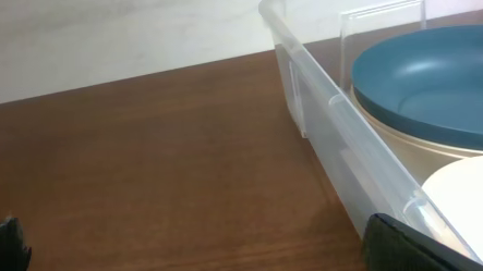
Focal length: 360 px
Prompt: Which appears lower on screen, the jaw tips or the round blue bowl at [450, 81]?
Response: the jaw tips

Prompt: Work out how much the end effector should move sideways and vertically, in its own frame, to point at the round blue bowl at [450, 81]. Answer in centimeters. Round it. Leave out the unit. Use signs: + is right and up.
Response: 26, -6

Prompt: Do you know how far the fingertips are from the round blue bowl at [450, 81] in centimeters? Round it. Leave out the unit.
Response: 38

